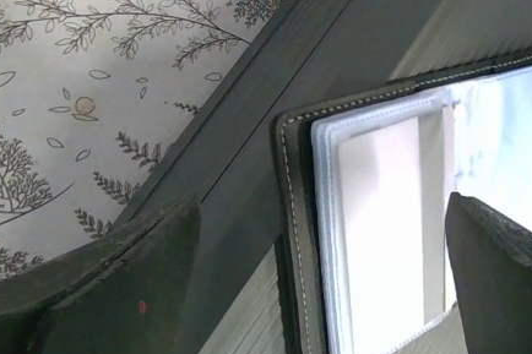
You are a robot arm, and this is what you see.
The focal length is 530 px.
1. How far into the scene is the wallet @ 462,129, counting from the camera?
197 millimetres.
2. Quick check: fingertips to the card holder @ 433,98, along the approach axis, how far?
47 millimetres.
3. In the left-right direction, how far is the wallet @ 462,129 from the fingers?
Right: 50 millimetres.
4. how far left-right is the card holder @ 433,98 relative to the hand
Right: 36 millimetres.
